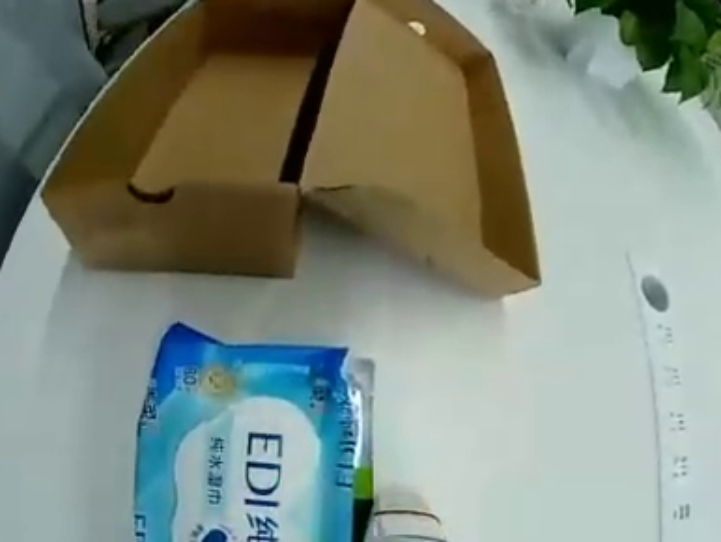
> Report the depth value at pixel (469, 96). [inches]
~14.6 inches.
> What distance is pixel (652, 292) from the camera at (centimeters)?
~31.6 centimeters.
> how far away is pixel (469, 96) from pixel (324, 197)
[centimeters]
~27.5 centimeters.
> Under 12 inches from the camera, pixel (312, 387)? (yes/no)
Yes.
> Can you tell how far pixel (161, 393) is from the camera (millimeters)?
~179 millimeters.
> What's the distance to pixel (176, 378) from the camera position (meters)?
~0.182 meters.
